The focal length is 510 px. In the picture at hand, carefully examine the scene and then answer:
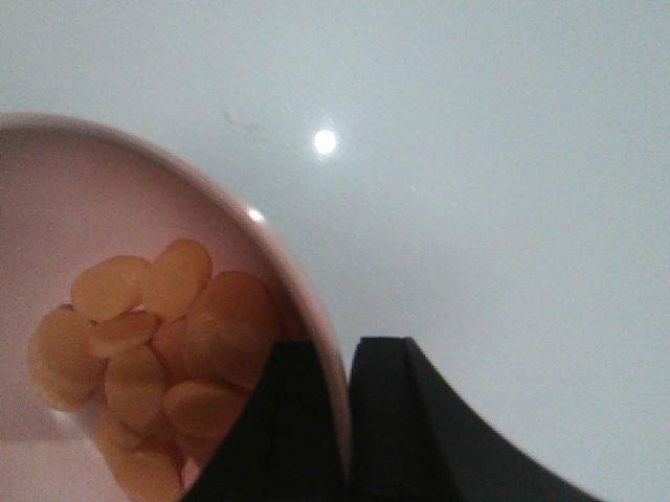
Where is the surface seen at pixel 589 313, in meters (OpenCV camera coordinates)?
(0.141, 0.041, 0.285)

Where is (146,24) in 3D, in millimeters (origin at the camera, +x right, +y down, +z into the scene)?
(-136, -157, 380)

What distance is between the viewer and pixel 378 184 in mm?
323

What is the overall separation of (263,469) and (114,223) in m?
0.089

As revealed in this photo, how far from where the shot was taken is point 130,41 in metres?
0.377

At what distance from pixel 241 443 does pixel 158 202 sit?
0.253 feet

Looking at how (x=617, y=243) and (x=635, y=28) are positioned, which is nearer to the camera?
(x=617, y=243)

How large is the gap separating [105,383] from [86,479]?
30mm

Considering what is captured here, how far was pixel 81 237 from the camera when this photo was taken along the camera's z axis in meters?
0.142

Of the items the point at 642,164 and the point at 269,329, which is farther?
the point at 642,164

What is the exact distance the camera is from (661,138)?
0.313 meters

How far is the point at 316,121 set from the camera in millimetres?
341

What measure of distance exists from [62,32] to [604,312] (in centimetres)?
41.2

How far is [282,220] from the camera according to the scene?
321 millimetres

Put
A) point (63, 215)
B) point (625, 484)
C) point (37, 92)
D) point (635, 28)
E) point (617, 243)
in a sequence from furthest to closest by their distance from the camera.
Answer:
point (37, 92) → point (635, 28) → point (617, 243) → point (625, 484) → point (63, 215)

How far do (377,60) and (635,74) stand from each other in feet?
0.536

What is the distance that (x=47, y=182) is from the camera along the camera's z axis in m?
0.131

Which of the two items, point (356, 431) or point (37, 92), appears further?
point (37, 92)

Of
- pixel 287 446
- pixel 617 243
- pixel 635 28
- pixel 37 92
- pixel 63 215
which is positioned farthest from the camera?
pixel 37 92

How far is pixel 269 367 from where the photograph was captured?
0.342 ft

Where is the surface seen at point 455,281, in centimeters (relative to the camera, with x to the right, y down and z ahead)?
(7.1, 2.5, 29.7)

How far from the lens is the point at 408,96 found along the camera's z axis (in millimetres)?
340

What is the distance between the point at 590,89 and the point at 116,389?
31.8cm
